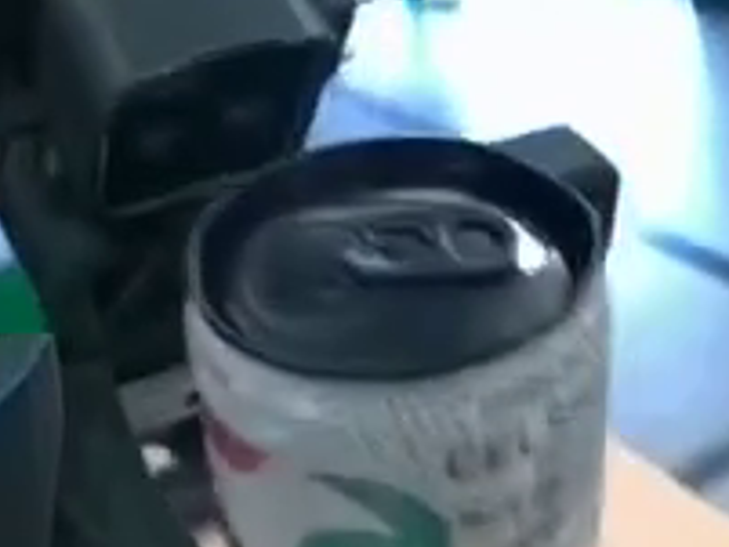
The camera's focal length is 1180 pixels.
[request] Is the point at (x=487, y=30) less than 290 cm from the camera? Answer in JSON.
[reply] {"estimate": false}
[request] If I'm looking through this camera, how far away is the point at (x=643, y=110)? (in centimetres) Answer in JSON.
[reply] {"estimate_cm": 317.7}
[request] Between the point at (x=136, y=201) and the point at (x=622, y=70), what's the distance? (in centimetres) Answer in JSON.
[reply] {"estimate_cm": 335.9}
